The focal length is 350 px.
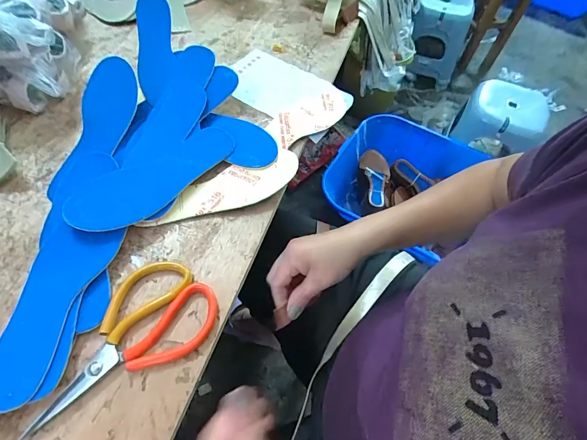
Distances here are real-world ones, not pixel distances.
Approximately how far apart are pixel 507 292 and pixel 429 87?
5.429ft

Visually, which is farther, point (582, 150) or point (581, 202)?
point (582, 150)

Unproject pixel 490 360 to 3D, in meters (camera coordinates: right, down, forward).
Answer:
(0.108, 0.077, 0.191)

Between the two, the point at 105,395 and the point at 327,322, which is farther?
the point at 327,322

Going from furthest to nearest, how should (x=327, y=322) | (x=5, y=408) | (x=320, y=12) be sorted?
(x=320, y=12) → (x=327, y=322) → (x=5, y=408)

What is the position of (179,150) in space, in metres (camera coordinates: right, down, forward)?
(-0.150, -0.091, 0.460)

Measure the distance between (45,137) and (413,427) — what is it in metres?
0.559

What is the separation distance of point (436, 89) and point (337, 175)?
780mm

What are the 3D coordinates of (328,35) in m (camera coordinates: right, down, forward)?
(0.065, -0.346, 0.654)

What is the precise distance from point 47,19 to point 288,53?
36.2cm

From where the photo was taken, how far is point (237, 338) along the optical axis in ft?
3.404

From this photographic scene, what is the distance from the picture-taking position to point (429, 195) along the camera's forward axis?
0.423 metres

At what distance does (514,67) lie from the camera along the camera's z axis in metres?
1.758

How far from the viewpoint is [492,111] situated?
1.204 m

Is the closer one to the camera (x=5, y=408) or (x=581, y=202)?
(x=581, y=202)

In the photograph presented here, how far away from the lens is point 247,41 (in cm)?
64.8

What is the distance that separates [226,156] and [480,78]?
1760 mm

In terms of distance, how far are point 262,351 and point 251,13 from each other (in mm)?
866

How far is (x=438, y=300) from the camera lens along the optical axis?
0.232 meters

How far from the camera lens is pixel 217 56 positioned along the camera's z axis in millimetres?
615

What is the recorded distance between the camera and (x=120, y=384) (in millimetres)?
328

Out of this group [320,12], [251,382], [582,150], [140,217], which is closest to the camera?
[582,150]

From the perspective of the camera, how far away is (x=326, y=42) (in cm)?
64.2
